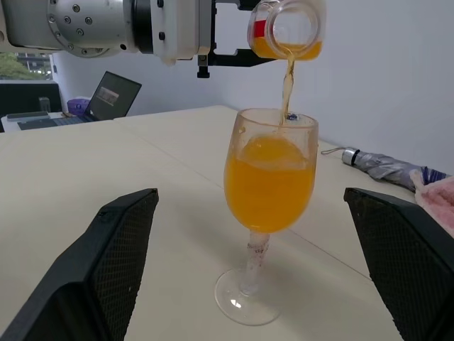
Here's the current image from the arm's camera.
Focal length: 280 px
> the translucent orange-yellow drink @ column 270, row 177, width
Roughly 2.8in.
> Say the depth of the laptop @ column 115, row 94.
The laptop @ column 115, row 94 sits about 44.6in away.
